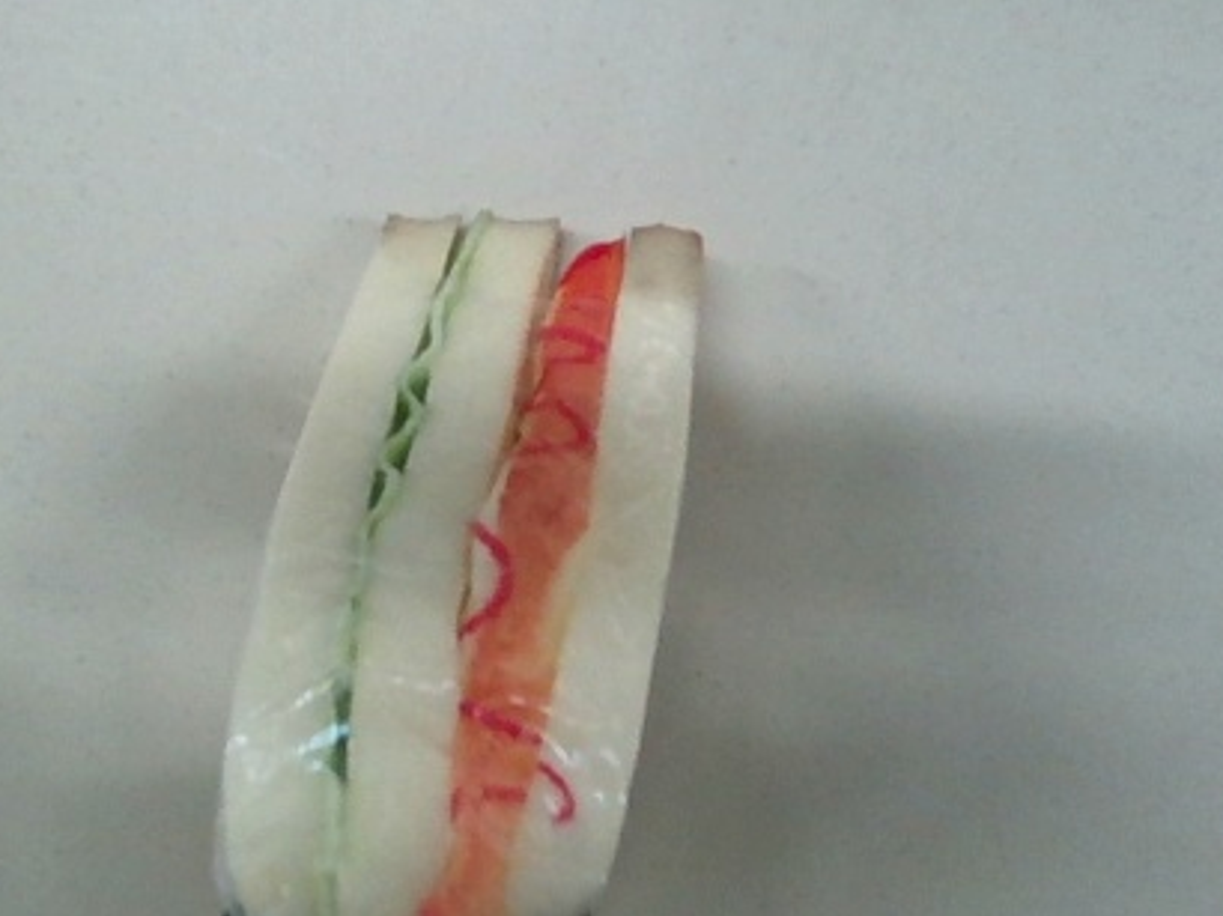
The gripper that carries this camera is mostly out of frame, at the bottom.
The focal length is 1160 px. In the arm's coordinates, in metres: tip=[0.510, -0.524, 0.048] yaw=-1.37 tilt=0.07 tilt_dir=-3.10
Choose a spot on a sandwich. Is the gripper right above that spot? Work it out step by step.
Sandwich: at (463, 675)
Spot straight below the gripper: (426, 884)
Offset right in the picture ~ 0.008 m
Offset up in the picture ~ 0.043 m
Picture right, in the arm's axes = (cos(yaw), sin(yaw)) = (cos(-1.37), sin(-1.37)) = (0.199, -0.980)
Picture up, in the arm's axes = (-sin(yaw), cos(yaw)) = (0.980, 0.199)
Move = offset right * picture right + offset up * picture up = 0.008 * (0.199, -0.980) + 0.043 * (0.980, 0.199) = (0.044, 0.001) m
New position = tip + move = (0.510, -0.524) + (0.044, 0.001) = (0.554, -0.523) m
Distance to move = sqrt(0.044**2 + 0.001**2) = 0.044 m
Lined up (within 0.02 m)? 0.044 >= 0.02, so no
